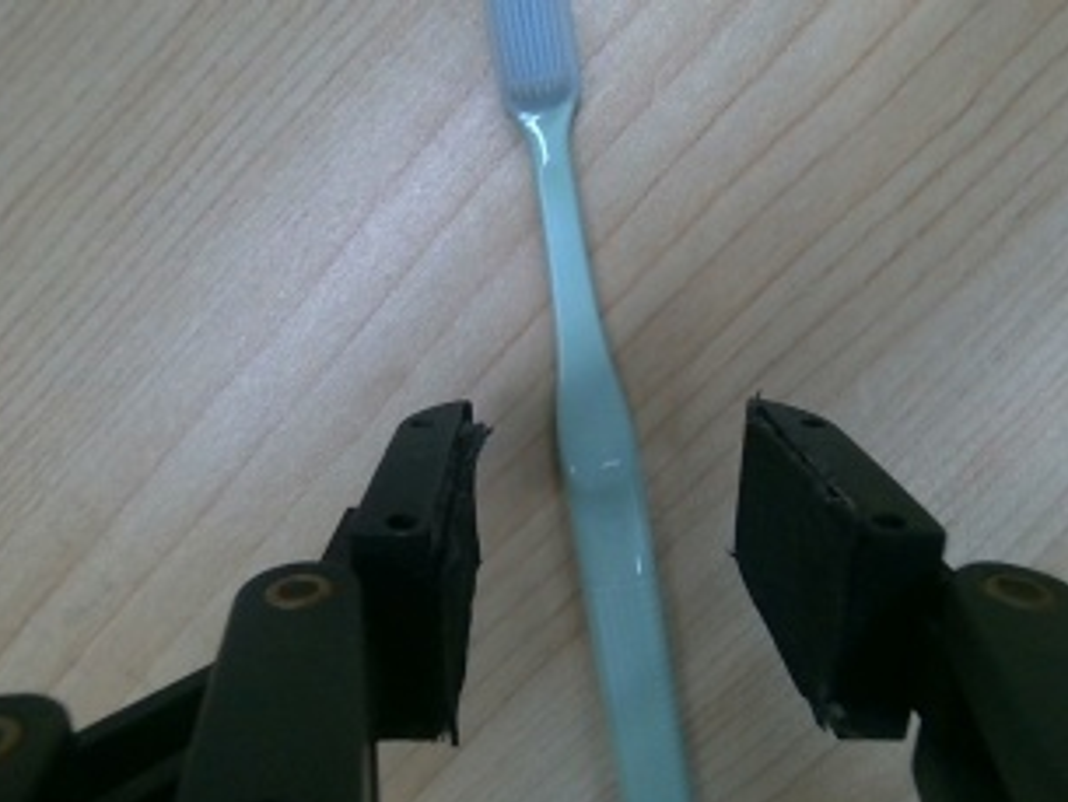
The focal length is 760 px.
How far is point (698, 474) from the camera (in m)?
0.128
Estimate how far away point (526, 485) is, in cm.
13.0
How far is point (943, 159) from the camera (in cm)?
11.6
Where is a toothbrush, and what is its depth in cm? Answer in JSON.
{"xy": [607, 506], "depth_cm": 12.6}
